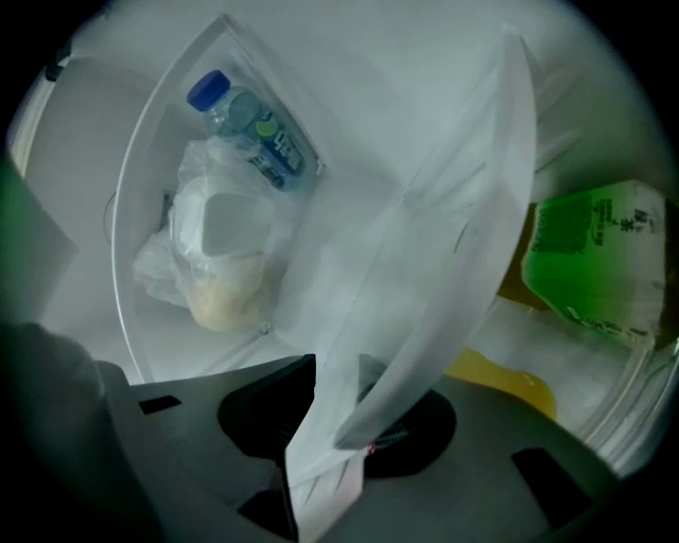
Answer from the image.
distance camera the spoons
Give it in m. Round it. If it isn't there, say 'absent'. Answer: absent
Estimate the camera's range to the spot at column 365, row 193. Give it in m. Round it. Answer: It's roughly 0.29 m from the lens.
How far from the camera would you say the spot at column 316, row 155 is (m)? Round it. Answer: The spot at column 316, row 155 sits about 0.24 m away.
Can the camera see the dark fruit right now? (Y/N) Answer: N.
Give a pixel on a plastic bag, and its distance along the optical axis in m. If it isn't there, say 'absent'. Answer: column 216, row 248, 0.15 m
